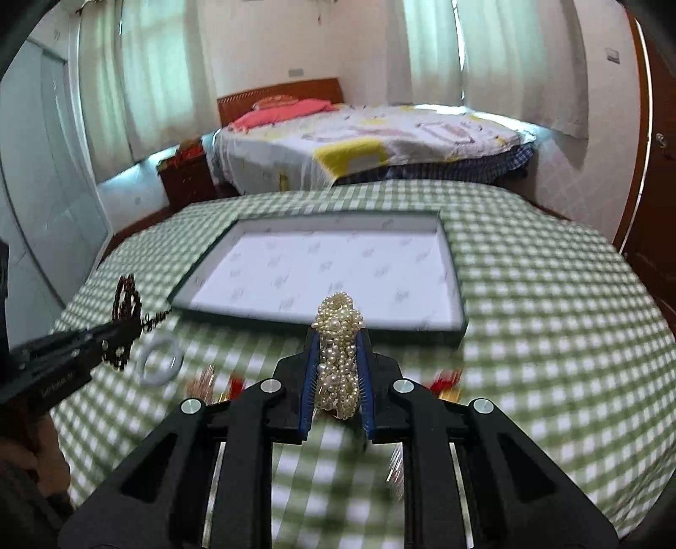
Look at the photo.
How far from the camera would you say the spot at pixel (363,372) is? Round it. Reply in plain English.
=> In this image, the depth of the spot at pixel (363,372) is roughly 0.1 meters.
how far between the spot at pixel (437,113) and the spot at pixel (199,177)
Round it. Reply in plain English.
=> The direct distance between the spot at pixel (437,113) and the spot at pixel (199,177) works out to 1.9 meters.
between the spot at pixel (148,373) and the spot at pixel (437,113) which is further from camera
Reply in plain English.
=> Between the spot at pixel (148,373) and the spot at pixel (437,113), the more distant from the lens is the spot at pixel (437,113).
